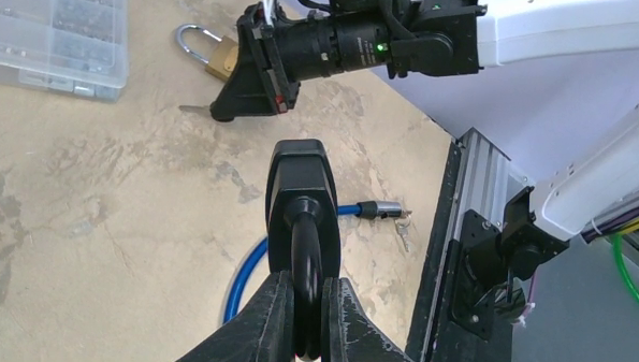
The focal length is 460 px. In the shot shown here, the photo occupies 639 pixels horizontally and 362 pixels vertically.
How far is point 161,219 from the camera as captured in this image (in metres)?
0.455

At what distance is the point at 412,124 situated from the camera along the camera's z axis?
0.765 m

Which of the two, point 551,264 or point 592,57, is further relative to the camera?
point 551,264

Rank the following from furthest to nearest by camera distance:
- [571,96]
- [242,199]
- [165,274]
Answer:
[571,96] → [242,199] → [165,274]

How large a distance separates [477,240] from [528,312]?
0.133 m

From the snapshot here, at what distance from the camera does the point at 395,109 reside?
2.496ft

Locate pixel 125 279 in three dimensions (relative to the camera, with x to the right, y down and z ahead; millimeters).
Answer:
(-171, 87, 409)

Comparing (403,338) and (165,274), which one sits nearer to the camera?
(165,274)

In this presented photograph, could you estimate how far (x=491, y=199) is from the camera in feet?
2.510

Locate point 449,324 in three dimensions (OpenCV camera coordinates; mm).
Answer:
(165, 182, 572)

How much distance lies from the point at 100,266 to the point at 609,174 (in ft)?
1.644

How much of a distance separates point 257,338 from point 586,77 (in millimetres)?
781

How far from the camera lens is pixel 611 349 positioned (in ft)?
2.381

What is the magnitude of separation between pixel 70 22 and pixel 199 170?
18.9 centimetres

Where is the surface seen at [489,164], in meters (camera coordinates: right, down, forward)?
(0.302, -0.028, 0.817)

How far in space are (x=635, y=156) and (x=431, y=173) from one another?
312 millimetres

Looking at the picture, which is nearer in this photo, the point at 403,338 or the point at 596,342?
the point at 403,338

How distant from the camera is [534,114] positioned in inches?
30.97

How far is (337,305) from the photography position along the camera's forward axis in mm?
106

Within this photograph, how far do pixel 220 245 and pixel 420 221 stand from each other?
0.994ft

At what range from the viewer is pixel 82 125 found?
46.4 cm

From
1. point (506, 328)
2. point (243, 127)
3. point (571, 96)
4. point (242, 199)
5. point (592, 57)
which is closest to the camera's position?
point (242, 199)

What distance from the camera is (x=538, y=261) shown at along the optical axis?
55.3cm
